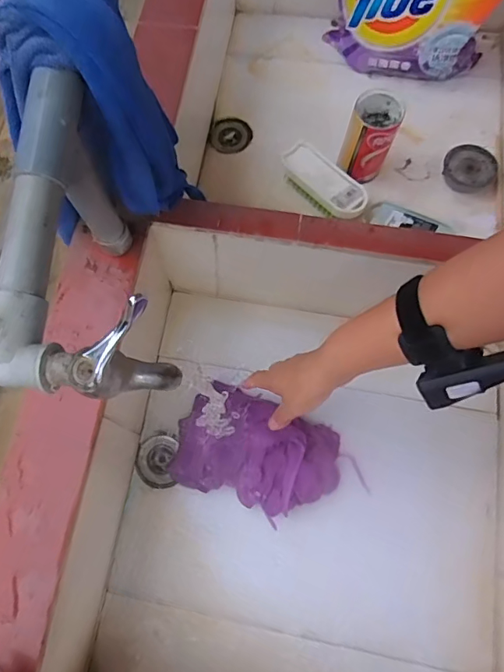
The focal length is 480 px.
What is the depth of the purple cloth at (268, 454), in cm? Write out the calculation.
Endpoints: (179, 420), (335, 489)
Real size ≈ 20.9 cm
Size in the image = sqrt((335 - 179)^2 + (489 - 420)^2) = 171 px
Distance from the camera = focal length * real size / size in the image = 480 * 20.9 / 171 = 58.7 cm
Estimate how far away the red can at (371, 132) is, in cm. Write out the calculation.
Endpoints: (387, 93), (349, 176)
Real size ≈ 13.1 cm
Size in the image = sqrt((387 - 349)^2 + (176 - 93)^2) = 91 px
Distance from the camera = focal length * real size / size in the image = 480 * 13.1 / 91 = 69.1 cm
